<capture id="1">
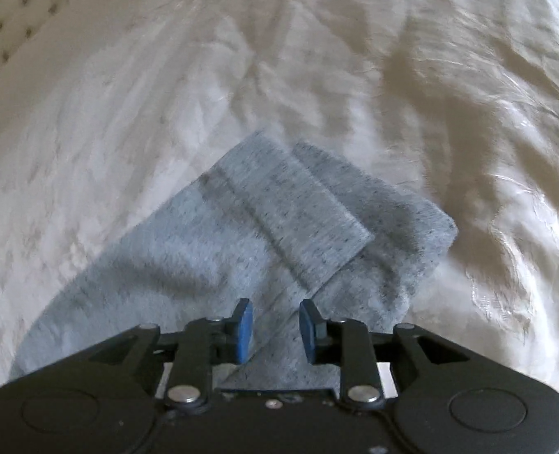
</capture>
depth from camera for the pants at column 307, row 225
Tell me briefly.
The pants at column 307, row 225 sits about 15.1cm away.
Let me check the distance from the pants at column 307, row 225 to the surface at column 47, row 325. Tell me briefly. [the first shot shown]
I get 18.6cm.
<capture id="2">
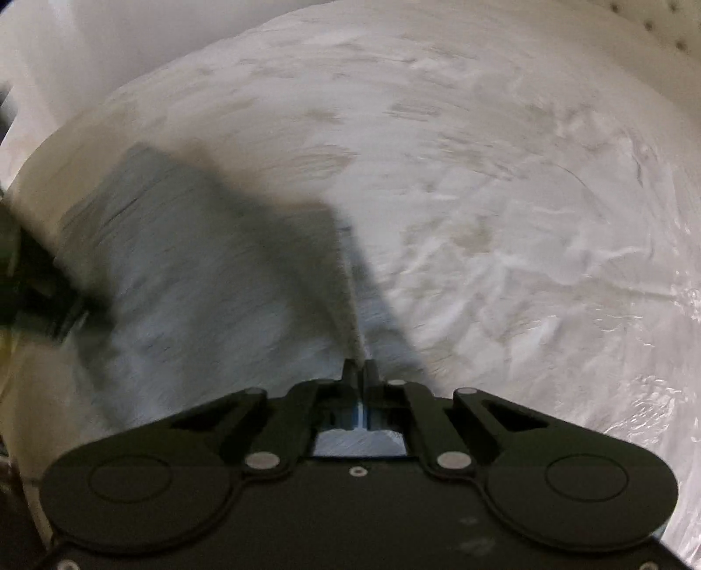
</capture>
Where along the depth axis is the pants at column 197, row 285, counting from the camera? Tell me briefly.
Close to 19.1cm.
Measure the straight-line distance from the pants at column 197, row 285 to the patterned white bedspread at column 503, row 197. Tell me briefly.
Roughly 21.9cm in a straight line.
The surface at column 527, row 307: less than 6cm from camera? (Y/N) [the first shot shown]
N
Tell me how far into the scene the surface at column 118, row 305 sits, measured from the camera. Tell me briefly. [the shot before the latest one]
Looks like 16.3cm.
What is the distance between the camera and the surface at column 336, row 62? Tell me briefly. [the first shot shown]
Approximately 20.0cm.
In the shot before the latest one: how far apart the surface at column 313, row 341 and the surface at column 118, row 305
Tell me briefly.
It comes to 12.9cm.
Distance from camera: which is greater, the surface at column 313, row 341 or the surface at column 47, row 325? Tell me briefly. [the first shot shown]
The surface at column 47, row 325.
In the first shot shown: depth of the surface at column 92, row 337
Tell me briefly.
15.5cm.
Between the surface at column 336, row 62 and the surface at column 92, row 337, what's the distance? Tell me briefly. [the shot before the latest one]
Somewhere around 25.0cm.
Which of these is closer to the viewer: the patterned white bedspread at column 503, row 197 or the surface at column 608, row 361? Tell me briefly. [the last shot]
The surface at column 608, row 361 is closer.
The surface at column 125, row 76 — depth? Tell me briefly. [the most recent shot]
It's about 47.4cm away.
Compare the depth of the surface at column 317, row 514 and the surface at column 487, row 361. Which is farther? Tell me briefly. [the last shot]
I'd go with the surface at column 487, row 361.
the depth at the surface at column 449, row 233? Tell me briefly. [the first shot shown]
Somewhere near 14.3cm.
